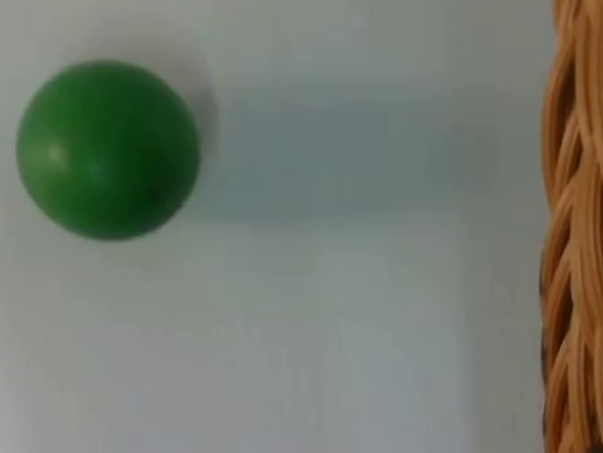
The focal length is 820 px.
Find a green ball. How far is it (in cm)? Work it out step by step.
Position in the image: (107, 138)
Opposite edges: (44, 87), (172, 215)
Apparent span = √((172 - 44)² + (215 - 87)²) = 181 px
True span ≈ 4.3 cm
Distance = focal length × true span / apparent span = 820 × 4.3 / 181 = 19.5 cm
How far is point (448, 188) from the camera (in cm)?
27.4
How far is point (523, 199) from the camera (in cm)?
28.6
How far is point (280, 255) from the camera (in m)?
0.25
